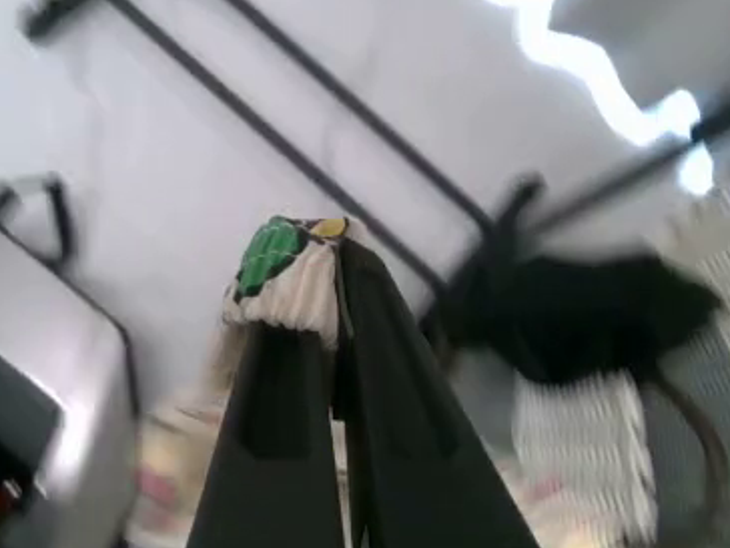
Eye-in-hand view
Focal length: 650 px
Given pixel (514, 219) and pixel (7, 77), the farther one from the lens is pixel (514, 219).
From pixel (139, 318) to pixel (253, 121) it is 0.352 metres.
distance from pixel (75, 99) to pixel (532, 87) is roughly 0.766 metres
In this image, the depth of pixel (139, 318) is roughly 0.844 metres.
Between pixel (532, 87) and pixel (253, 121), the lens is nearest to pixel (253, 121).
The range from the camera to pixel (75, 99) is 0.888 metres.
